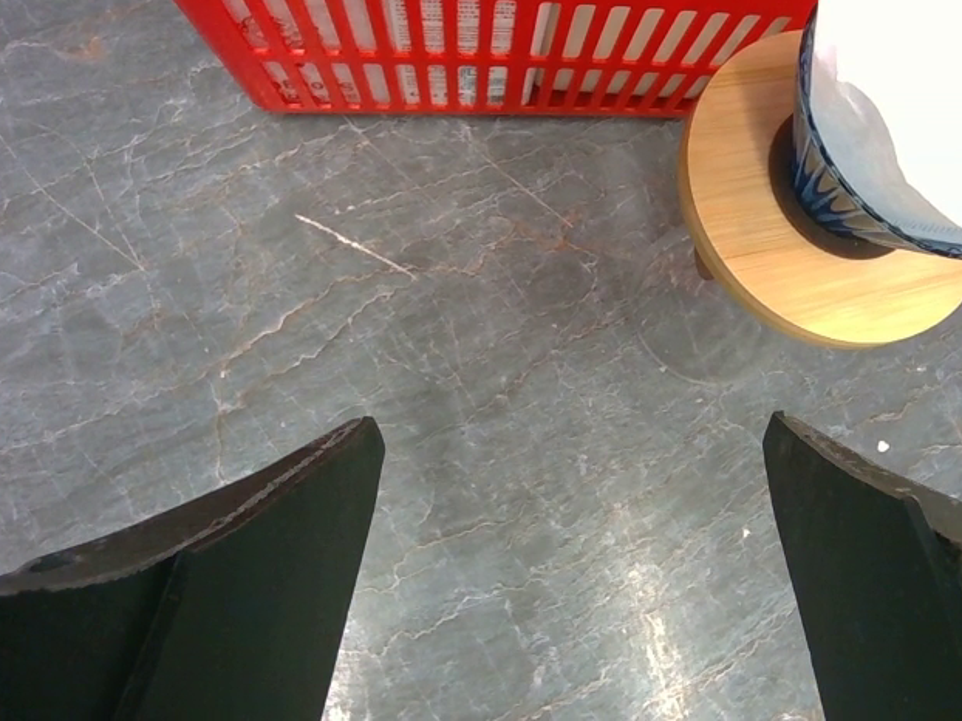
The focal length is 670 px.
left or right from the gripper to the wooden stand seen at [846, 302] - right
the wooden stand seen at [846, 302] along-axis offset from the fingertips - 8 cm
